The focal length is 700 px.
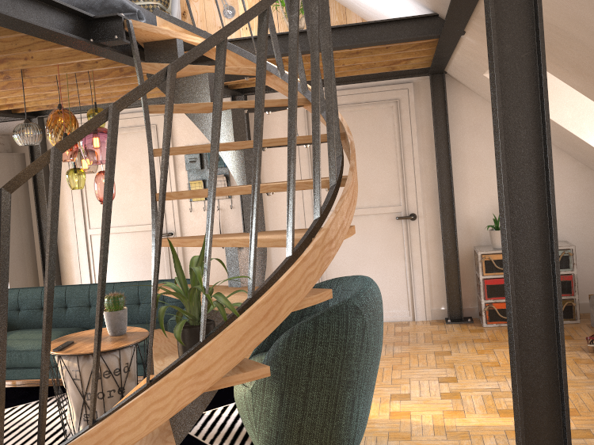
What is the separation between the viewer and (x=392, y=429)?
4301mm

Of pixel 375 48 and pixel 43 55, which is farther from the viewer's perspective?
pixel 375 48

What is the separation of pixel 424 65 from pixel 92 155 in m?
3.10

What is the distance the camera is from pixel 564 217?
664 cm

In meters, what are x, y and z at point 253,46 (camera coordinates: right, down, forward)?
(-0.27, -1.10, 4.33)

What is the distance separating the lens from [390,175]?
22.4 ft

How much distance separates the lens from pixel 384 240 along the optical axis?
690 centimetres

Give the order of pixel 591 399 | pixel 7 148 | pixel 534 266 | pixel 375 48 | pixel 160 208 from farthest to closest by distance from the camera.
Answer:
1. pixel 7 148
2. pixel 375 48
3. pixel 591 399
4. pixel 160 208
5. pixel 534 266

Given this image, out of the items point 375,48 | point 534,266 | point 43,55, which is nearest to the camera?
point 534,266

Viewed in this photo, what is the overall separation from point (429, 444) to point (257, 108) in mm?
2313

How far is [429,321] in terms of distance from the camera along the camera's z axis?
684 centimetres

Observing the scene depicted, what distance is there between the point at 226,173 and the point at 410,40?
3.05m

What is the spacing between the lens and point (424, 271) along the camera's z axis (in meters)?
6.86

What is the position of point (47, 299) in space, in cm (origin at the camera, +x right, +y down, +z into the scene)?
(-91, 28, 256)

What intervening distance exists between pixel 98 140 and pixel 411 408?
268 cm

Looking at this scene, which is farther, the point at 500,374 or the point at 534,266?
the point at 500,374

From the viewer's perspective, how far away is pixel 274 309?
2.73 meters

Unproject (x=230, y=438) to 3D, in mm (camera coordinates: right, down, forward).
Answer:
(-409, 1330, 4357)

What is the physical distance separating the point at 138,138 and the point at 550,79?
13.1 feet

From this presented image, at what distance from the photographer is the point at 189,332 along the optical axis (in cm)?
276

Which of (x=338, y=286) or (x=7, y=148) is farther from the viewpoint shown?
(x=7, y=148)

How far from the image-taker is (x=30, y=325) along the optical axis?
5948 mm

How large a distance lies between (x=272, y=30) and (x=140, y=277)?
3882 mm
